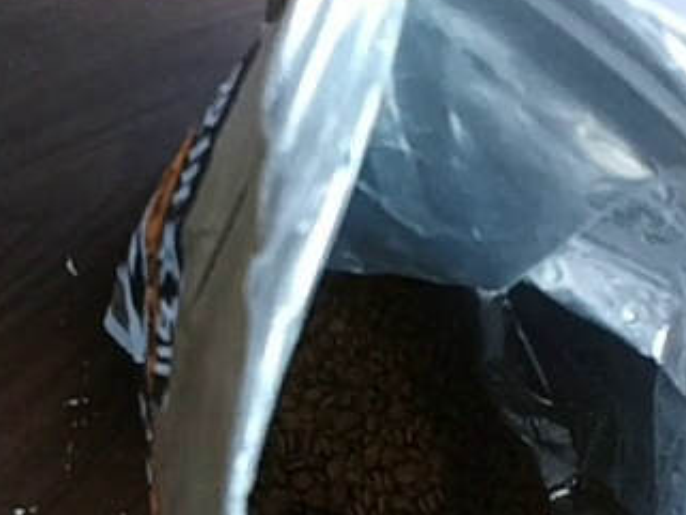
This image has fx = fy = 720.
Would you say pixel 33,439 or pixel 139,204 is farther from the camera?
Answer:
pixel 139,204
depth check: pixel 78,255 vs pixel 199,30, which is farther
Answer:
pixel 199,30
checking depth order, pixel 37,509 or pixel 41,159 nearer the camera?
Answer:
pixel 37,509
I need to know: is pixel 214,73 over 190 millimetres from the camera?
Answer:
yes
